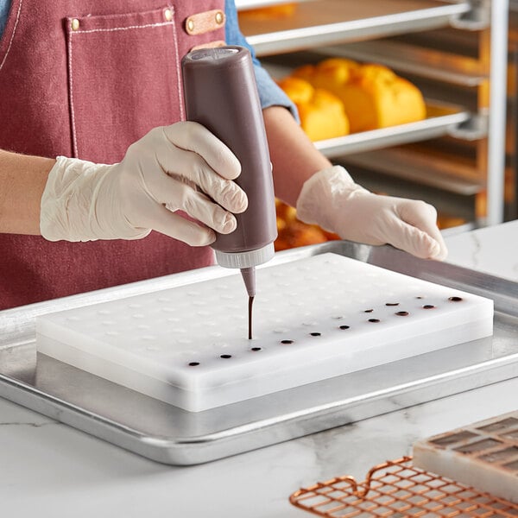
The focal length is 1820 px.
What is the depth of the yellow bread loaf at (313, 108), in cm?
567.3
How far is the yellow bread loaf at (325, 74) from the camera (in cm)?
605.3
